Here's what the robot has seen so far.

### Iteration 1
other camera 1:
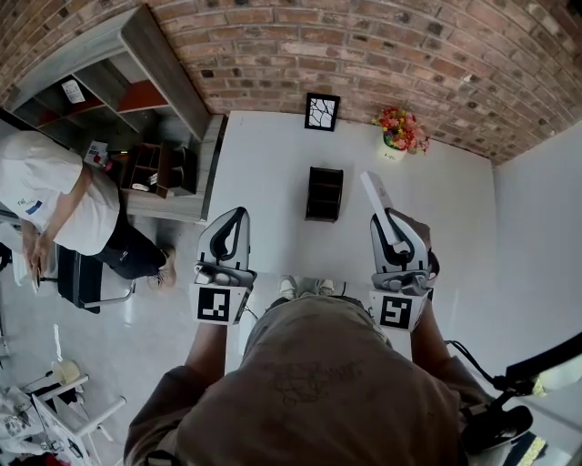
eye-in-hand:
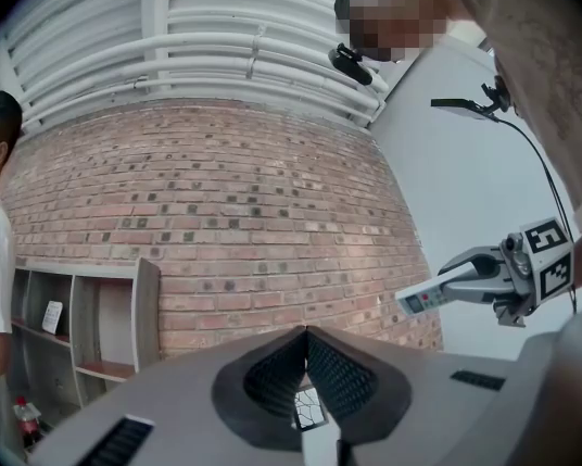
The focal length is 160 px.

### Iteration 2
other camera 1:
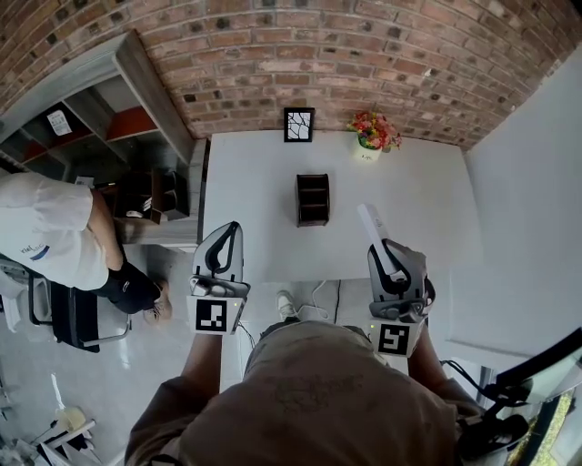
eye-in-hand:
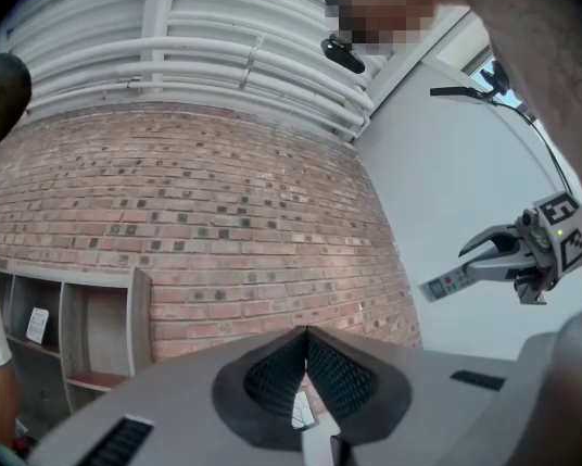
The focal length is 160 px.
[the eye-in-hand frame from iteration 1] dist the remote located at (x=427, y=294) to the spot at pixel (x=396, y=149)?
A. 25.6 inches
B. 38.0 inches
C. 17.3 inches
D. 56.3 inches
D

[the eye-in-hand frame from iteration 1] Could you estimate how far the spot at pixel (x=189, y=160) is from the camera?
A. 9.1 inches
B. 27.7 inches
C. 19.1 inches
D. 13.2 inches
B

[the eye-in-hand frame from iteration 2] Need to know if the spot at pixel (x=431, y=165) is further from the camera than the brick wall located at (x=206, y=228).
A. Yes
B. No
A

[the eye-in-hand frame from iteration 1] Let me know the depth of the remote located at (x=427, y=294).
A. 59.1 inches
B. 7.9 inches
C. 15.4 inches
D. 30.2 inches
B

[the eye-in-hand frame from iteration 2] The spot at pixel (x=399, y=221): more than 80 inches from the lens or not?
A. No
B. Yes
A

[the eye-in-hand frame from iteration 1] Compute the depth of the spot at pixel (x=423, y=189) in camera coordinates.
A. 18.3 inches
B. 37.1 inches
B

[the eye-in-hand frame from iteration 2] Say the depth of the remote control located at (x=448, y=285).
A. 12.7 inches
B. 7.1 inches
B

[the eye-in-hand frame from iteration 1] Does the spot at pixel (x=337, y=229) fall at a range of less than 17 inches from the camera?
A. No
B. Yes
A

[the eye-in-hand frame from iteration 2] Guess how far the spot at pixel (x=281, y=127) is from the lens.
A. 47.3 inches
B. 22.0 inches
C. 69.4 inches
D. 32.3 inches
A

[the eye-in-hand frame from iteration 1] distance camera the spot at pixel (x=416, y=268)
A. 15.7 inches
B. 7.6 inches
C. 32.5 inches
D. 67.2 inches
C

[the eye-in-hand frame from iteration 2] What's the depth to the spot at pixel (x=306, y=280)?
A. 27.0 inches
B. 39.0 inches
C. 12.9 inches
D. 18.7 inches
A

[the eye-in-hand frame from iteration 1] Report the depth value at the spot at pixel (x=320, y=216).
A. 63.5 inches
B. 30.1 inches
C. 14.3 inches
B

